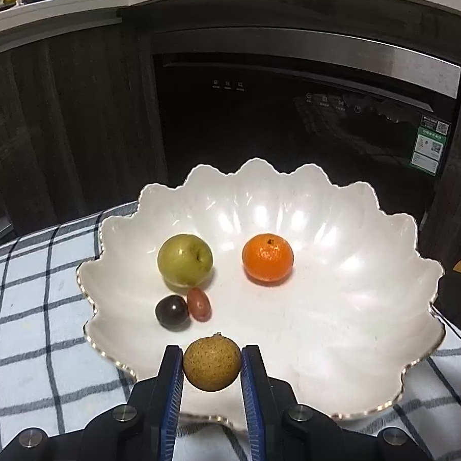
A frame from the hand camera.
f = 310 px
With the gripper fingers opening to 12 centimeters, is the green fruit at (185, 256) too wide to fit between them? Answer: No
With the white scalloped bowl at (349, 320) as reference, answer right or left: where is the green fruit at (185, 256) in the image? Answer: left
